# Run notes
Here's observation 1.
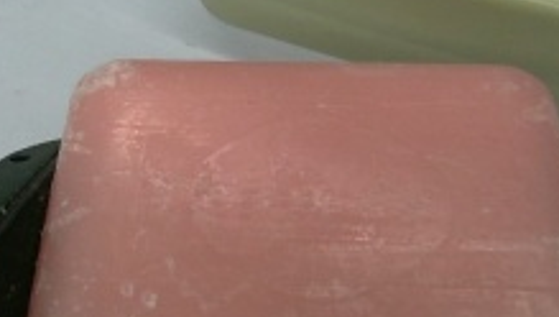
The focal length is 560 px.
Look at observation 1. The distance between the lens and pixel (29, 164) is eight centimetres.
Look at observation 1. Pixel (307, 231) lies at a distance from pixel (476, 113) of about three centimetres.
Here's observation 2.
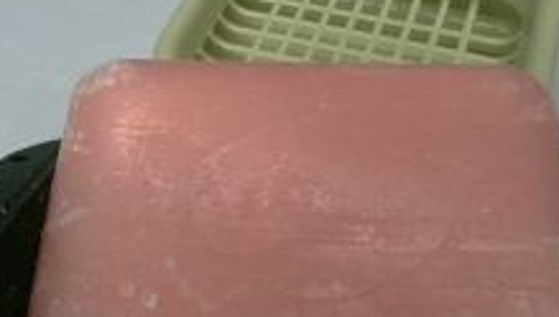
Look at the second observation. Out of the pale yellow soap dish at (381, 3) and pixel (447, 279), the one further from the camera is the pale yellow soap dish at (381, 3).
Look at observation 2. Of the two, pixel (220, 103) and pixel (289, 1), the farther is pixel (289, 1).
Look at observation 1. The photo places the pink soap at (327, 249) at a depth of seven centimetres.
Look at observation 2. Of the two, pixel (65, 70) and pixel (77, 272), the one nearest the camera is pixel (77, 272).
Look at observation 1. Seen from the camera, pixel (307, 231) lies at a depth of seven centimetres.
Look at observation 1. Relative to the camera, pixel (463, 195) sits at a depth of seven centimetres.
